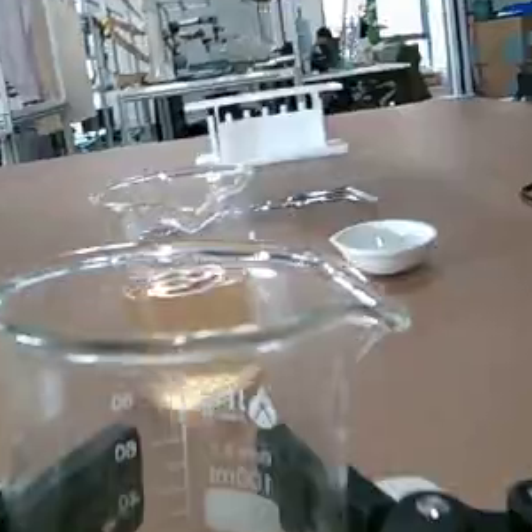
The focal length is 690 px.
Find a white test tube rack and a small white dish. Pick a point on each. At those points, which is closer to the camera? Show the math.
White test tube rack: at (261, 128), depth: about 98.3 cm
Small white dish: at (387, 249), depth: about 45.4 cm
Compare the depths: 45.4 < 98.3
Closer: small white dish
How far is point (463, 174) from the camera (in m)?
0.716
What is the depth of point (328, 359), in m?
0.116
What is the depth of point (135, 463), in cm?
11.8
